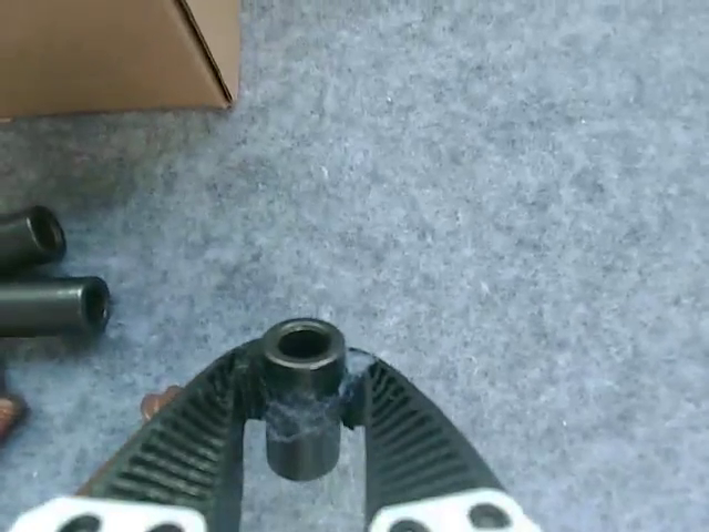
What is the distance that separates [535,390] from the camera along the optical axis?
0.150m

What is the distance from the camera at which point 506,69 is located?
0.572ft

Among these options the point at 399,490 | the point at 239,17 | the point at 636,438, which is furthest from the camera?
the point at 239,17

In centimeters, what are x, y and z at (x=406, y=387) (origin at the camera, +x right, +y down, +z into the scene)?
(1.0, 2.6, 10.8)

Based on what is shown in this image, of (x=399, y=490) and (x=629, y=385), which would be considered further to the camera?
(x=629, y=385)

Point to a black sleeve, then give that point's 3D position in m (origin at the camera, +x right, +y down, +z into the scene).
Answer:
(301, 411), at (-0.013, 0.031, 0.107)

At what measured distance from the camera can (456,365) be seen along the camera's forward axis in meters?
0.153

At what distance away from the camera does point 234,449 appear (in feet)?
0.312

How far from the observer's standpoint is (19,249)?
15.0 cm

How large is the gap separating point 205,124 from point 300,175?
0.039 meters

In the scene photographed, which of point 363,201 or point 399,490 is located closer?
point 399,490

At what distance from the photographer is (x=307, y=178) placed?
0.169 meters

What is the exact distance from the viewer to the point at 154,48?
0.460ft

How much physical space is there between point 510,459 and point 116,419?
11.9 cm

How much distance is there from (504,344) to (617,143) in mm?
77

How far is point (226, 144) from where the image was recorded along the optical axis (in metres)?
0.173

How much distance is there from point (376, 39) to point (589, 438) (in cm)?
14.9

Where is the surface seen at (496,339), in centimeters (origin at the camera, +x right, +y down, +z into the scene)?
(4.2, 2.2, 15.4)
